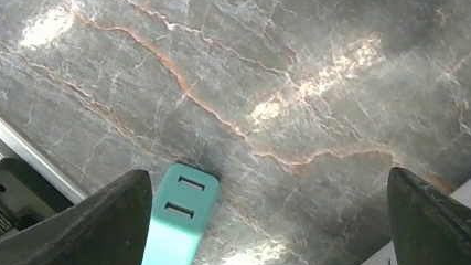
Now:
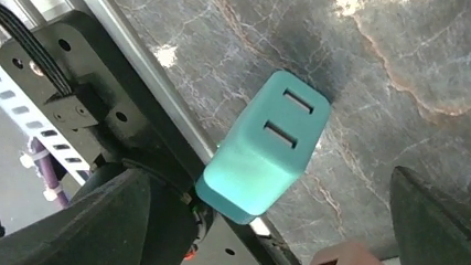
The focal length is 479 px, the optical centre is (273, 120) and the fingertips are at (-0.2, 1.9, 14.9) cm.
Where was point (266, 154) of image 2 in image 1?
[170, 225]
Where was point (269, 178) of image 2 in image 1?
[178, 243]
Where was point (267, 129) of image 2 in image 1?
[168, 208]
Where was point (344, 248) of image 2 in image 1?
out of view
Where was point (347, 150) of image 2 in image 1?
[245, 214]
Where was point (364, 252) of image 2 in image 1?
out of view
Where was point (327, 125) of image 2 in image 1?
[221, 197]
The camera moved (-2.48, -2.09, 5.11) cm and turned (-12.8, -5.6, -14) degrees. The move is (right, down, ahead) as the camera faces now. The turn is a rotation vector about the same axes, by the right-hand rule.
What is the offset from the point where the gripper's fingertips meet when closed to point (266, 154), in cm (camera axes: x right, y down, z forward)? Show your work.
In image 1: (170, 225)
Lens distortion: small
Without the rotation = (170, 225) rotated by (12.8, 5.6, 14) degrees = (211, 95)
Parallax in y = 95 - 154 = -59 px
Pixels from centre = 95 - 120 = -25 px
Depth = (focal length * move down - pixels from centre * move ahead) / parallax = (479 * (-2.09) - (-25) * 5.11) / (-59) = (-1001.11 - (-127.75)) / (-59) = -873.36 / (-59) = 14.8 cm
Right of the camera = (x - centre x) * depth / focal length = (266 - 273) * 14.8 / 479 = -0.2 cm
Down from the camera = (y - centre y) * depth / focal length = (154 - 120) * 14.8 / 479 = 1.1 cm
From the fingertips = (right, down, depth) - fingertips = (-0.2, 1.1, 14.8) - (-0.2, 1.9, 14.9) = (0.0, -0.8, -0.1) cm
Between the fingers? maybe
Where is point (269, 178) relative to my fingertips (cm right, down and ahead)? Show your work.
In image 1: (178, 243)
Lens distortion: small
Without the rotation = (178, 243) rotated by (12.8, 5.6, 14) degrees = (215, 114)
Parallax in y = 114 - 178 = -64 px
Pixels from centre = 114 - 120 = -6 px
Depth = (focal length * move down - pixels from centre * move ahead) / parallax = (479 * (-2.09) - (-6) * 5.11) / (-64) = (-1001.11 - (-30.66)) / (-64) = -970.45 / (-64) = 15.2 cm
Right of the camera = (x - centre x) * depth / focal length = (269 - 273) * 15.2 / 479 = -0.1 cm
Down from the camera = (y - centre y) * depth / focal length = (178 - 120) * 15.2 / 479 = 1.8 cm
From the fingertips = (right, down, depth) - fingertips = (-0.1, 1.8, 15.2) - (-0.2, 1.9, 14.9) = (0.1, -0.1, 0.3) cm
Between the fingers? yes
